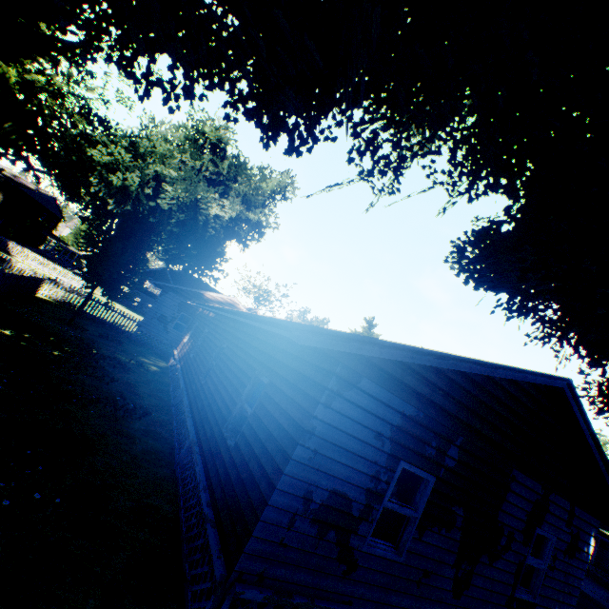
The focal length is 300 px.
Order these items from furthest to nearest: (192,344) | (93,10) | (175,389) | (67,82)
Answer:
(67,82), (192,344), (175,389), (93,10)

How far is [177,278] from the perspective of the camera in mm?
59781

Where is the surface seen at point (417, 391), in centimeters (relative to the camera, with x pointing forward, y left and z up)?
(561, -208, -160)

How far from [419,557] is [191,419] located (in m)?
7.08

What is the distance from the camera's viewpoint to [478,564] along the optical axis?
6492mm

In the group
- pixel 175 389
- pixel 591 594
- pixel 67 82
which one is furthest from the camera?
pixel 67 82

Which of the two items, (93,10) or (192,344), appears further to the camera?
(192,344)

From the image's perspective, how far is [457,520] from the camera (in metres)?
6.17

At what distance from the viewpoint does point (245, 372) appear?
814cm

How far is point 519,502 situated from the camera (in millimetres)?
7039

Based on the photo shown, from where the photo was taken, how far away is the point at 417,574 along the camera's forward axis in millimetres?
5754

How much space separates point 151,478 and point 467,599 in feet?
24.8

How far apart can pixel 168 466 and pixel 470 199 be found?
64.1 feet

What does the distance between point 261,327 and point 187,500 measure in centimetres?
491

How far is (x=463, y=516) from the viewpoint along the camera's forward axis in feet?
20.5

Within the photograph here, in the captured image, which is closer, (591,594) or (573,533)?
(573,533)

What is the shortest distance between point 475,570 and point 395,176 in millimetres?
9066

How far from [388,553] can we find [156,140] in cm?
4515

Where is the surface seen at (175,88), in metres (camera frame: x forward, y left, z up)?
(5.36, 2.27, 3.81)

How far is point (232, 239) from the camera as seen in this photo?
41.2 metres

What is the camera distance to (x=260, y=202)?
41.3m

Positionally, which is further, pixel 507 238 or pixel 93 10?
pixel 507 238

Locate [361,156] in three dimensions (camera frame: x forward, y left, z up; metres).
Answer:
(9.24, -1.72, 4.49)
